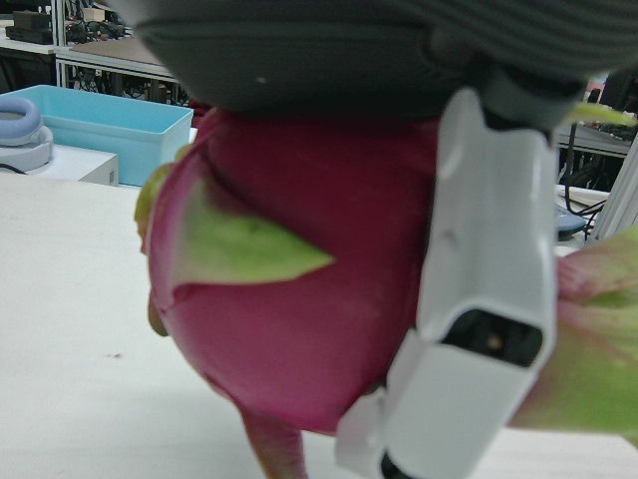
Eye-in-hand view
What's the depth to the spot at pixel (x=487, y=70)?
Answer: 7.4 cm
For this image, determine the depth of the spot at pixel (x=220, y=219).
Answer: 9.4 cm
How distant is the spot at pixel (x=606, y=222) from the spot at pixel (x=487, y=70)?
Answer: 67.6 cm
Looking at this photo, what's the depth of the spot at pixel (x=517, y=240)?
Answer: 6.9 cm
How far is the spot at pixel (x=264, y=235) from me, looking through this camera?
Answer: 9.2 cm
